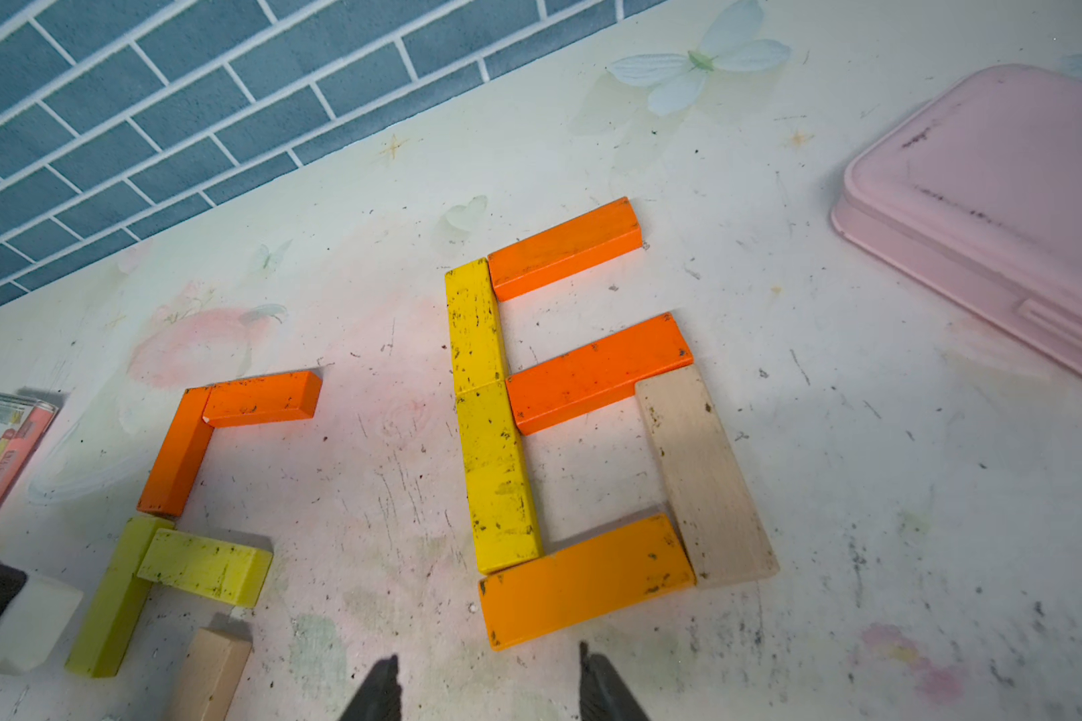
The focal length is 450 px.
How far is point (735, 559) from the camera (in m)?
0.173
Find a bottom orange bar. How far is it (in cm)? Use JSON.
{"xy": [630, 565], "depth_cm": 18.6}
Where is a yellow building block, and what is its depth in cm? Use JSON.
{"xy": [500, 500], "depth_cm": 21.7}
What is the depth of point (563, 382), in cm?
23.3
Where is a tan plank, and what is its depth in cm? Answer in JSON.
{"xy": [728, 545], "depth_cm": 17.6}
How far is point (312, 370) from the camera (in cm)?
32.7
